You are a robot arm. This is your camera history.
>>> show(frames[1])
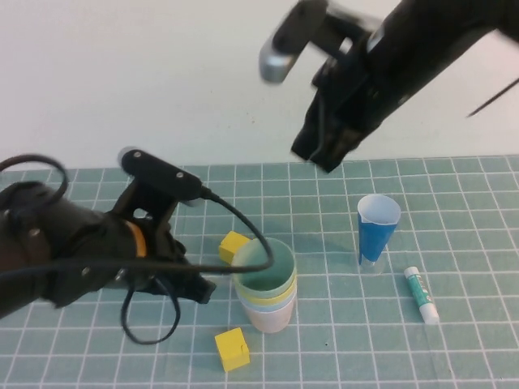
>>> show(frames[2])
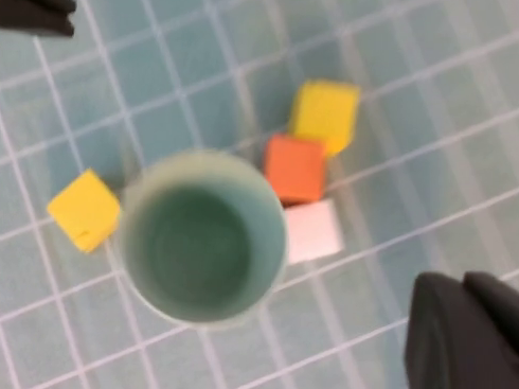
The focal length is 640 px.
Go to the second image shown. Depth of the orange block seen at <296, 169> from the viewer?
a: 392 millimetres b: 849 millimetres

a

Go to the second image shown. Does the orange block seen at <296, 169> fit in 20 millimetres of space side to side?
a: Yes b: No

b

